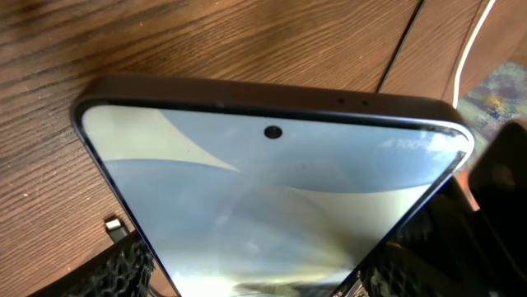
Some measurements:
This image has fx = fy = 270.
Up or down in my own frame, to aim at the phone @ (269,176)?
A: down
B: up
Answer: B
